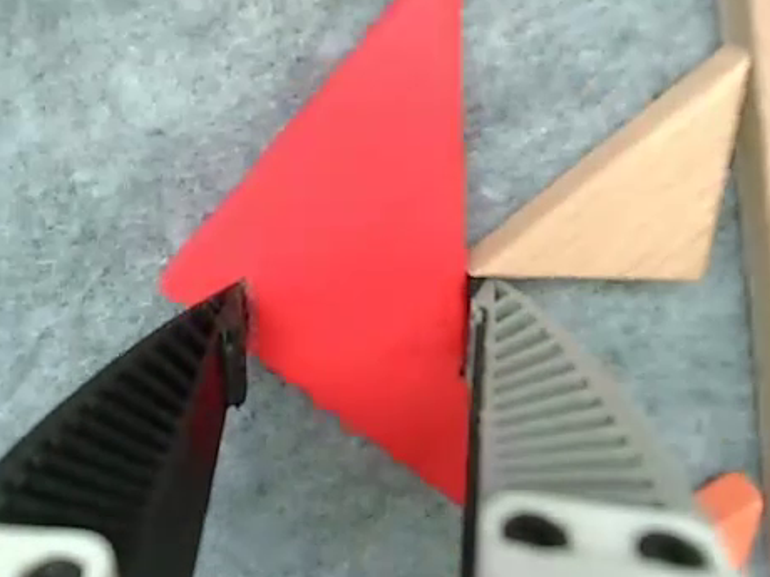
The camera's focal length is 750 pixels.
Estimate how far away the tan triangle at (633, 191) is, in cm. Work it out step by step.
Actual size ~ 2.7 cm
Endpoints: (595, 145), (701, 275)
Apparent size = sqrt((701 - 595)**2 + (275 - 145)**2) = 168 px
Distance = focal length * actual size / apparent size = 750 * 2.7 / 168 = 12.1 cm
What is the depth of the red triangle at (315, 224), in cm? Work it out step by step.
Actual size ~ 4.0 cm
Endpoints: (203, 224), (464, 224)
Apparent size = 464 - 203 = 261 px
Distance = focal length * actual size / apparent size = 750 * 4.0 / 261 = 11.5 cm
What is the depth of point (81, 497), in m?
0.08
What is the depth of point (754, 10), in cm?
10.0
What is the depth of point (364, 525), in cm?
14.8
